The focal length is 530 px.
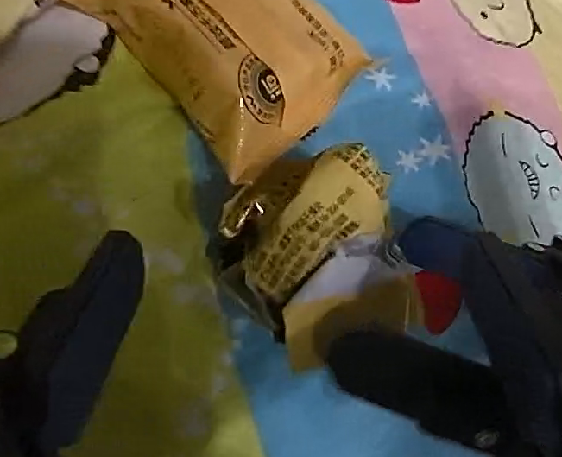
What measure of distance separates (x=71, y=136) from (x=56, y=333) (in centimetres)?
8.7

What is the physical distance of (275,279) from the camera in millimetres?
129

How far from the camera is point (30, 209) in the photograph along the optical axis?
13.8cm

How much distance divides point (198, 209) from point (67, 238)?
0.042m

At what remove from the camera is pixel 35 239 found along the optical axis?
137mm

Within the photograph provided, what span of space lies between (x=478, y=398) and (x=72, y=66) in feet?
0.474

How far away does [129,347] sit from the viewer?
0.465ft

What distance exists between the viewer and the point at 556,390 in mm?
69

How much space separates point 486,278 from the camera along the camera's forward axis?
96 mm

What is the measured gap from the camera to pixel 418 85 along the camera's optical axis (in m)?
0.226

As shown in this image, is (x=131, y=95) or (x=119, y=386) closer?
(x=119, y=386)

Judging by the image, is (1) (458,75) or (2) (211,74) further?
(1) (458,75)

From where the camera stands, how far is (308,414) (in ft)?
0.525

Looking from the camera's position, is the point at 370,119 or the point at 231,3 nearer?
the point at 231,3

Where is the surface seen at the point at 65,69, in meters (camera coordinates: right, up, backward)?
(-0.069, 0.047, -0.151)

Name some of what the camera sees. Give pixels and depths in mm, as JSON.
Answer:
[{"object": "crumpled yellow packet", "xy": [318, 229], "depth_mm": 130}]

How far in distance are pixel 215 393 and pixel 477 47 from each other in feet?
0.728

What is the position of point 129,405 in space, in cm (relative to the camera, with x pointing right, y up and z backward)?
(-4.1, -5.0, -13.7)
